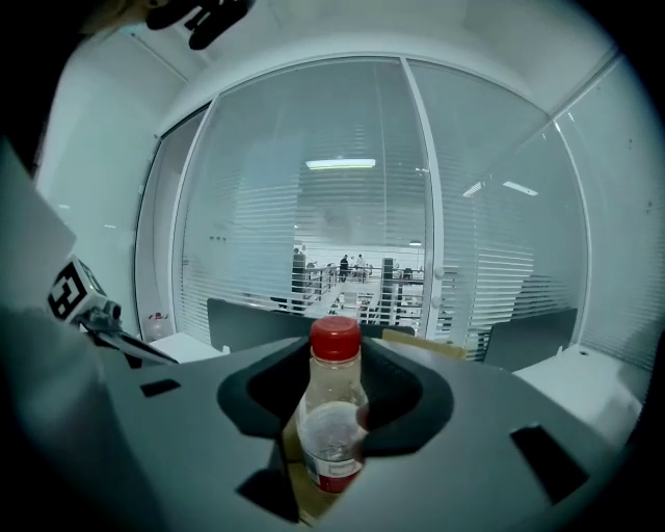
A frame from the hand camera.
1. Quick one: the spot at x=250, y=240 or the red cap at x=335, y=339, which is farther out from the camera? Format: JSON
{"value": "spot at x=250, y=240"}
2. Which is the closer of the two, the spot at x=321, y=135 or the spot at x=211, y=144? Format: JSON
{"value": "spot at x=321, y=135"}
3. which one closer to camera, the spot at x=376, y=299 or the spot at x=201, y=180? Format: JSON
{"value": "spot at x=376, y=299"}
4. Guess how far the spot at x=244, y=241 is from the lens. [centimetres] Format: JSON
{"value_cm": 62.3}
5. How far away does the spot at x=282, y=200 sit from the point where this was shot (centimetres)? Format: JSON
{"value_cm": 59.0}
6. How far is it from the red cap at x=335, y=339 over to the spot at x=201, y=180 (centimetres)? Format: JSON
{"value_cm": 106.2}
